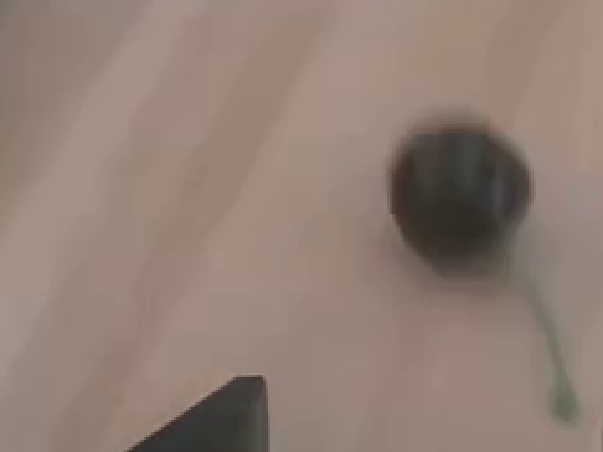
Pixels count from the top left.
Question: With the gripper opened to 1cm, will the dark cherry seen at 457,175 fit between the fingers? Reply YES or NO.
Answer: NO

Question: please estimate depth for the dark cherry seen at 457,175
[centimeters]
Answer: 14.4cm

